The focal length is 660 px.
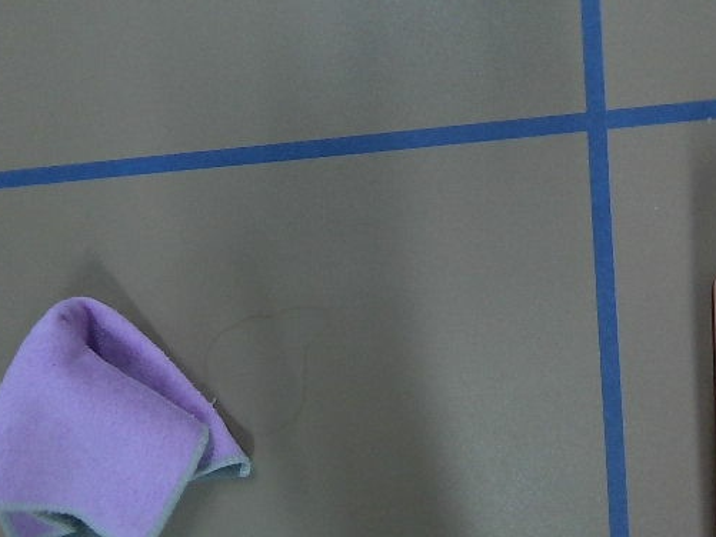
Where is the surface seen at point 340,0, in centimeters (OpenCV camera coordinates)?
(-0.9, -14.9, 37.2)

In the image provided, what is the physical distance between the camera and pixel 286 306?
15.06 inches

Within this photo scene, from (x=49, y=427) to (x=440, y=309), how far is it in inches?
8.50

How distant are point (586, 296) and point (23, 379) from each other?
29.7 centimetres

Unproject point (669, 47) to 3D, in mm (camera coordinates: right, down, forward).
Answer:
(163, -116, 345)

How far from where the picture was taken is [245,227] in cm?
38.5

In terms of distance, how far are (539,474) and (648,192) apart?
0.541 feet

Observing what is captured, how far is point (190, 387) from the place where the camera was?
1.260ft

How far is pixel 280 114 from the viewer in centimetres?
37.9

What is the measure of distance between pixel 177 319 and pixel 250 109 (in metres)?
0.130

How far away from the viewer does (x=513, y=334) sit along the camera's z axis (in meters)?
0.363

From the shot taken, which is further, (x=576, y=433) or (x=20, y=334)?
(x=20, y=334)

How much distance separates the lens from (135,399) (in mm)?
351

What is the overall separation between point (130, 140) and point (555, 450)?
30.2cm

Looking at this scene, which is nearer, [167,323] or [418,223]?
[418,223]

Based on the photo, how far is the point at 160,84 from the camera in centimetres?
39.0

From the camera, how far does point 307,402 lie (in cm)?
38.2

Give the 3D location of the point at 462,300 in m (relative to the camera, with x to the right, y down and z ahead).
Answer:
(0.058, 0.018, 0.367)

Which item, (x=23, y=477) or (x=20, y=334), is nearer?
(x=23, y=477)

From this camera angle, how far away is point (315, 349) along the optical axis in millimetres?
381

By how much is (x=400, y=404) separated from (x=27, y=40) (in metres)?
0.310
